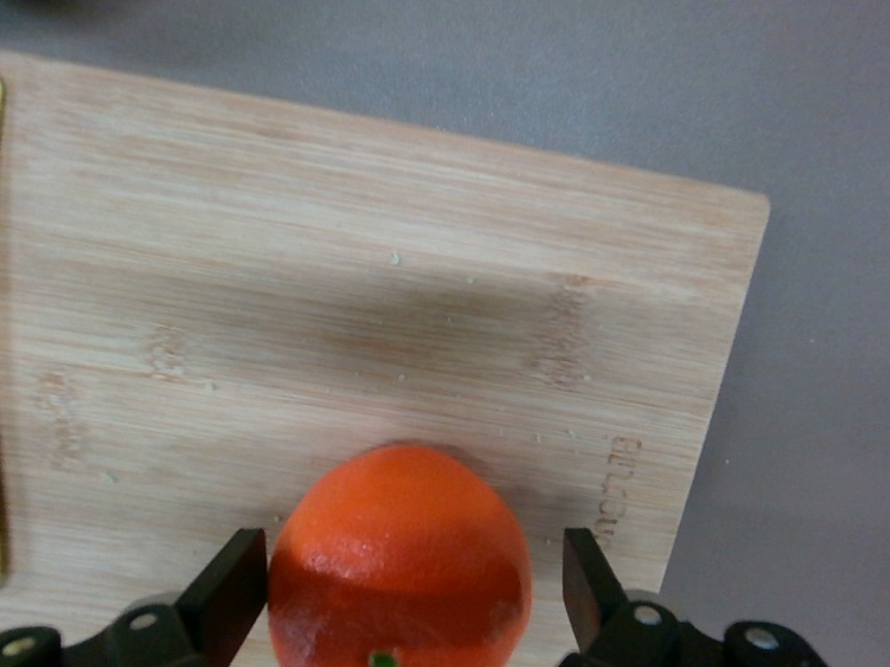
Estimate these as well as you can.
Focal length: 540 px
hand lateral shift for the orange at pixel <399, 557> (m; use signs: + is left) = 0.002
